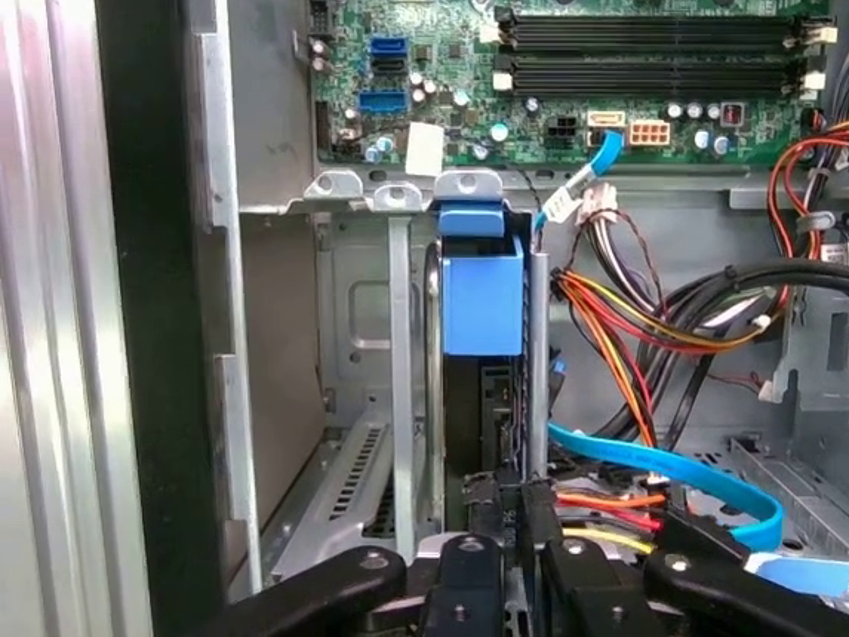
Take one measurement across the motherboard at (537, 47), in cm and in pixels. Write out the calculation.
Actual span ~ 23.9 cm
Endpoints: (310, 47), (826, 47)
Span in the image = 826 - 310 = 516 px
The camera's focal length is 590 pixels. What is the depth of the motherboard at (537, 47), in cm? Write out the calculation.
Depth = focal length * actual span / span in the image = 590 * 23.9 / 516 = 27.3 cm
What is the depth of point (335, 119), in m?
0.283
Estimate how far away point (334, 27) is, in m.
0.275
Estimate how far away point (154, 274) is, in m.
0.136
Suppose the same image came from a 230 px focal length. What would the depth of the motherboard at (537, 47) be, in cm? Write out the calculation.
Depth = focal length * actual span / span in the image = 230 * 23.9 / 516 = 10.7 cm
